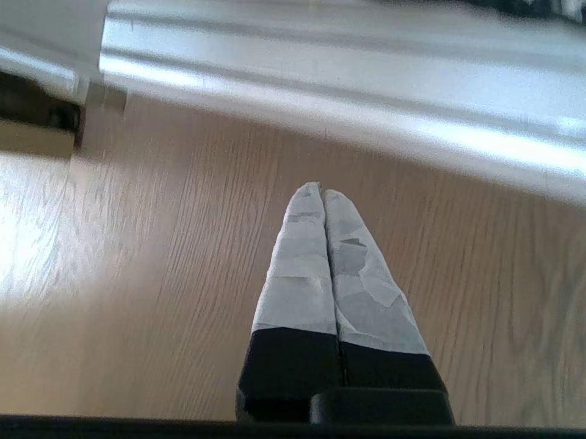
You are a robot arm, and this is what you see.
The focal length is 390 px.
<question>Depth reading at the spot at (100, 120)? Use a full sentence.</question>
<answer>From the lens, the spot at (100, 120) is about 55.9 cm away.</answer>
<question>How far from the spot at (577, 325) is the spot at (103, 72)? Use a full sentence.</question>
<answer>The distance from the spot at (103, 72) to the spot at (577, 325) is 53.3 cm.</answer>
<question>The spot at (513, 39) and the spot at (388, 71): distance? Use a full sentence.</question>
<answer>The vector from the spot at (513, 39) to the spot at (388, 71) has a length of 7.7 cm.</answer>
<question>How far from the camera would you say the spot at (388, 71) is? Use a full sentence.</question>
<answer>Seen from the camera, the spot at (388, 71) lies at a depth of 27.7 cm.</answer>
